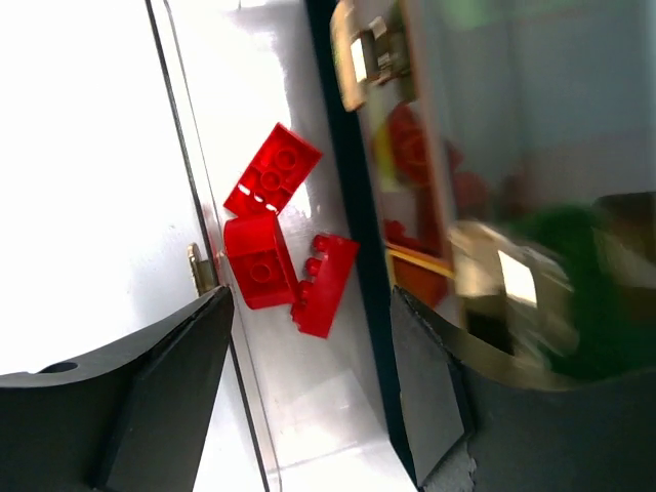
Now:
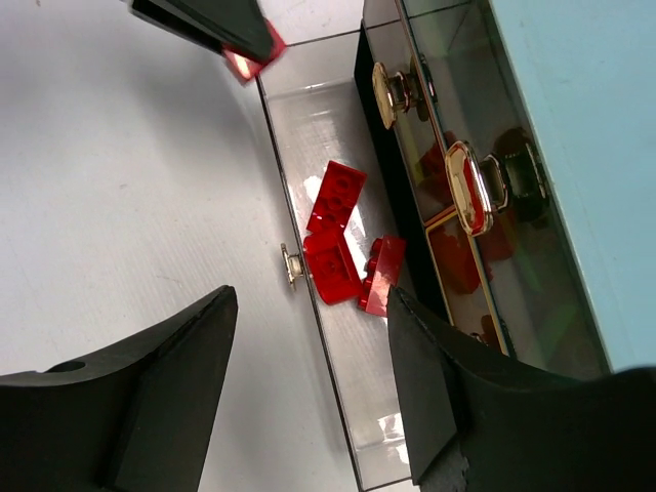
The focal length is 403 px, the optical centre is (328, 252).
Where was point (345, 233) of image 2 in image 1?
[281, 219]
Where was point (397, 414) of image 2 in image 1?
[329, 431]
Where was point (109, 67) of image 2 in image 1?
out of view
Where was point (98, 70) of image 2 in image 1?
out of view
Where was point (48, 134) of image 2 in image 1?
out of view
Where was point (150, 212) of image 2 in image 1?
out of view
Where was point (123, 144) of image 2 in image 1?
out of view
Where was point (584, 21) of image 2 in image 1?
out of view
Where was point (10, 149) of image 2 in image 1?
out of view
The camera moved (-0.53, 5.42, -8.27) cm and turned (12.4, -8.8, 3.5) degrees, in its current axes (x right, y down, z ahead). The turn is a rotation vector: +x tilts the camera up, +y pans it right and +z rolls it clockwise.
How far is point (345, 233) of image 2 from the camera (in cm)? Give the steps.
Match in image 1: (281, 219)
Lens distortion: small
Corrected for the turn = (281, 219) rotated by (-12.4, 8.8, -3.5) degrees = (344, 308)
Parallax in y = 308 − 233 = 75 px
Pixels from centre = 308 − 252 = 56 px
Depth = (focal length × move down − pixels from centre × move ahead) ÷ parallax = (403 × 5.42 − 56 × (-8.27)) ÷ 75 = (2184.26 − (-463.12)) ÷ 75 = 2647.38 ÷ 75 = 35.3 cm
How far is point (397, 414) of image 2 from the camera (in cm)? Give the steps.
Match in image 1: (329, 431)
Lens distortion: small
Corrected for the turn = (329, 431) rotated by (-12.4, 8.8, -3.5) degrees = (412, 550)
Parallax in y = 550 − 414 = 136 px
Pixels from centre = 550 − 252 = 298 px
Depth = (focal length × move down − pixels from centre × move ahead) ÷ parallax = (403 × 5.42 − 298 × (-8.27)) ÷ 136 = (2184.26 − (-2464.46)) ÷ 136 = 4648.72 ÷ 136 = 34.2 cm
